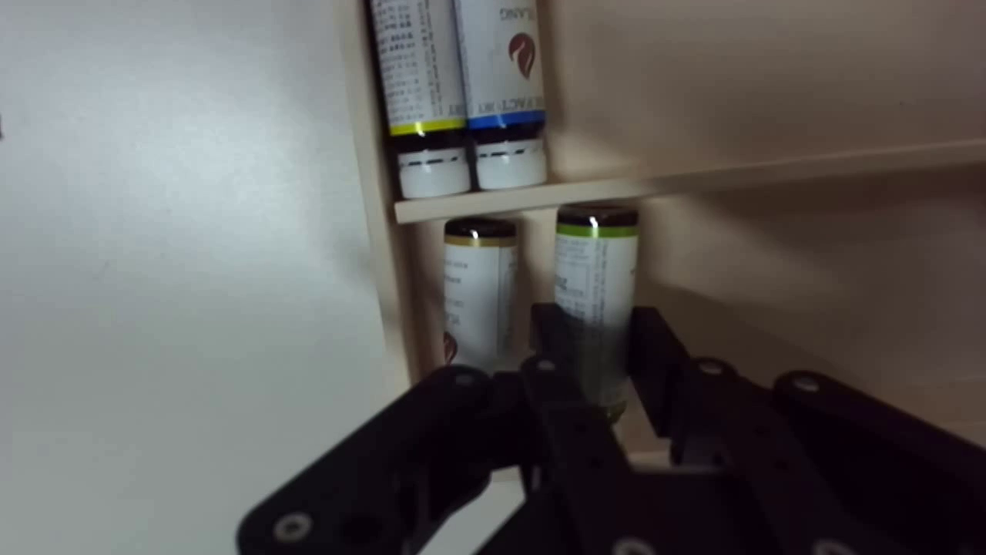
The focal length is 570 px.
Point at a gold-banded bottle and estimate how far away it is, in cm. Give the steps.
Pixel: (477, 294)
Edge pixels: (444, 294), (515, 295)
Span in pixels = sqrt((515 - 444)**2 + (295 - 294)**2) = 71 px
Real span ~ 2.3 cm
Depth = focal length * real span / span in pixels = 570 * 2.3 / 71 = 18.5 cm
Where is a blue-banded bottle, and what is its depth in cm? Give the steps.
Pixel: (501, 66)
Edge pixels: (464, 96), (543, 88)
Span in pixels = sqrt((543 - 464)**2 + (96 - 88)**2) = 79 px
Real span ~ 2.4 cm
Depth = focal length * real span / span in pixels = 570 * 2.4 / 79 = 17.3 cm
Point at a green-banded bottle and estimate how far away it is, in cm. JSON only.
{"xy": [594, 267], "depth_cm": 16.1}
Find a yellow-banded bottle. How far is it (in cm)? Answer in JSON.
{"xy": [424, 70], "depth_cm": 16.1}
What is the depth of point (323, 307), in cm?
20.1
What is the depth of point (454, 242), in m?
0.179
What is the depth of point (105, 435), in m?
0.208
